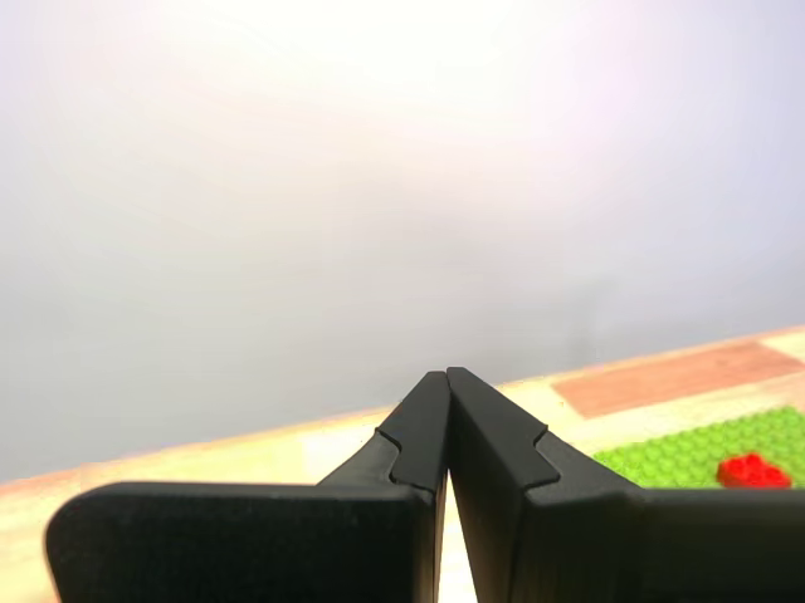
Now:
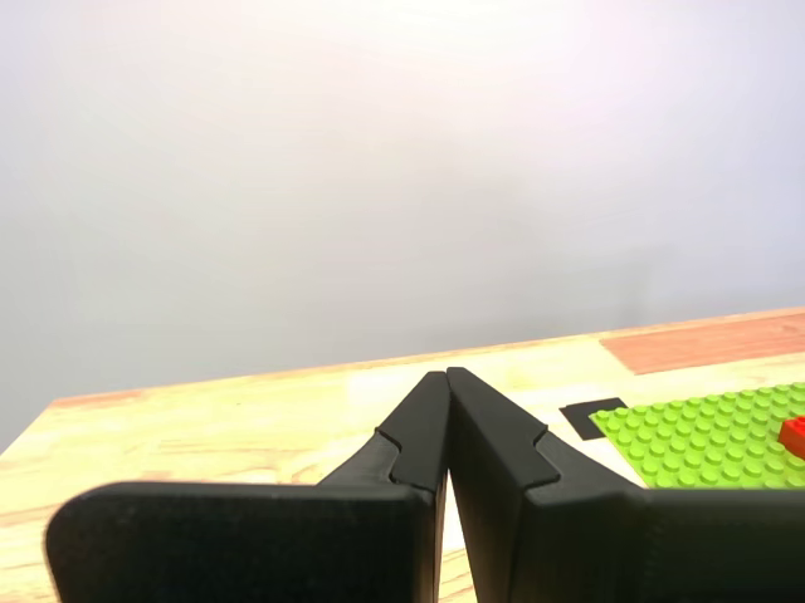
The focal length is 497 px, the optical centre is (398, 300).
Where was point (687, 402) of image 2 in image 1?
[633, 446]
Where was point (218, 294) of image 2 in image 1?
[166, 346]
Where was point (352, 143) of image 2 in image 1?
[300, 190]
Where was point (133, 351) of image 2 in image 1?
[75, 410]
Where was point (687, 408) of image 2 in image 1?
[633, 453]
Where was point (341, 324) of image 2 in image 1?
[296, 370]
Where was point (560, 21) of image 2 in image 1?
[496, 71]
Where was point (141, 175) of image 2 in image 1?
[81, 227]
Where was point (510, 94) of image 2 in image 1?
[452, 139]
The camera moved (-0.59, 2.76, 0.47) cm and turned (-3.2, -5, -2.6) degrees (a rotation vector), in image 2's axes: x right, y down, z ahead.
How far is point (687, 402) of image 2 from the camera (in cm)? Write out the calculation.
Match in image 1: (633, 446)
Lens distortion: small
Without the rotation = (633, 446) rotated by (3.2, 5, 2.6) degrees = (678, 434)
Disparity in y = 434 - 402 = 32 px
Pixels from centre = 434 - 300 = 134 px
Depth = (focal length * move down - pixels from centre * move ahead) / disparity = (497 * 2.76 - 134 * 0.47) / 32 = (1371.72 - 62.98) / 32 = 1308.74 / 32 = 40.9 cm
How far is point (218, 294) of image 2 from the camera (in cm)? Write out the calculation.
Match in image 1: (166, 346)
Lens distortion: small
Without the rotation = (166, 346) rotated by (3.2, 5, 2.6) degrees = (216, 308)
Disparity in y = 308 - 294 = 14 px
Pixels from centre = 308 - 300 = 8 px
Depth = (focal length * move down - pixels from centre * move ahead) / disparity = (497 * 2.76 - 8 * 0.47) / 14 = (1371.72 - 3.76) / 14 = 1367.96 / 14 = 97.7 cm
